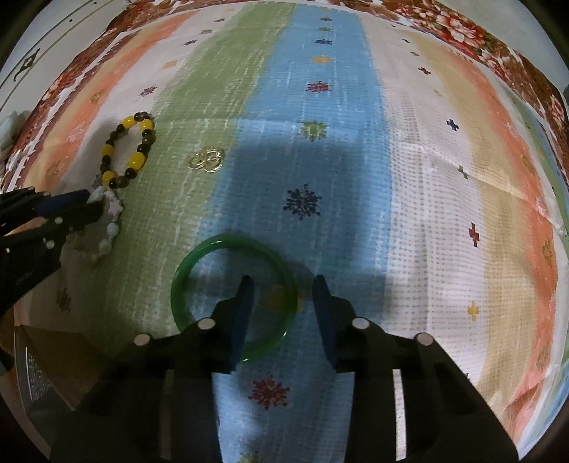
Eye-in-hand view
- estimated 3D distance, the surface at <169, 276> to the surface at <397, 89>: 26.3cm.
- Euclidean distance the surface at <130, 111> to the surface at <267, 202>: 19.9cm.
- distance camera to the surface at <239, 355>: 7.3cm.
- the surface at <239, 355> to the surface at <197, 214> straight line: 9.1cm.
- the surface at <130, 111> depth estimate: 16.9cm.
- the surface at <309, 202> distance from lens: 13.4cm.
